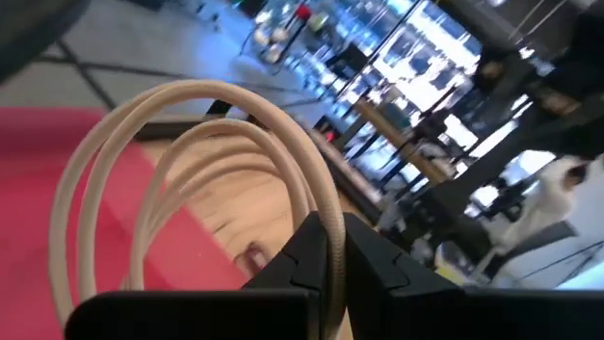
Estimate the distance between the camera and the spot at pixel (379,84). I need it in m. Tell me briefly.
Depth: 4.38 meters.
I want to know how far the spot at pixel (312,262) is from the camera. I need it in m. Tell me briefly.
0.07 meters from the camera.
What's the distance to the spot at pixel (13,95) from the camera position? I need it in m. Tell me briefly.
1.41 meters.
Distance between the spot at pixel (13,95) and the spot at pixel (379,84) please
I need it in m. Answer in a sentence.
That's roughly 3.90 meters.
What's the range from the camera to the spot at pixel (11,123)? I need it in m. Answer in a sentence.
The camera is 0.24 meters from the spot at pixel (11,123).
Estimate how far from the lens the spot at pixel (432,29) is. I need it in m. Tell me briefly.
Maybe 4.09 meters.
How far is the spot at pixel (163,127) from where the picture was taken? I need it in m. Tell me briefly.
0.43 meters.
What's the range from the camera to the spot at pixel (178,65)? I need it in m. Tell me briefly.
Around 2.73 meters.
